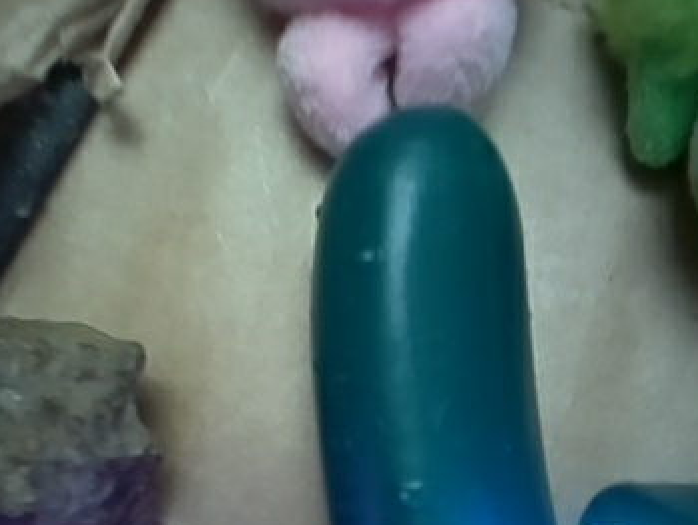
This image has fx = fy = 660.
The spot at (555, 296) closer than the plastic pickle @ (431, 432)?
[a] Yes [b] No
[b]
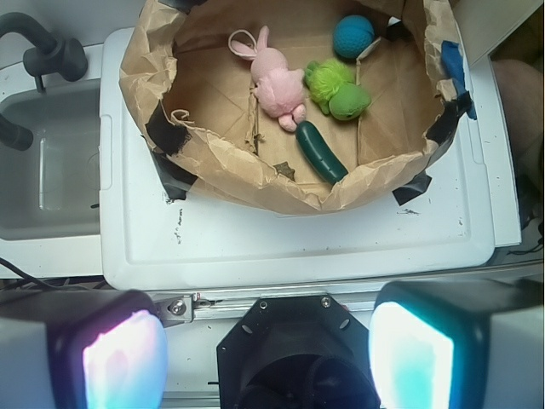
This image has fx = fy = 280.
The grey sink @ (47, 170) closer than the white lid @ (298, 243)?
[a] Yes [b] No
[b]
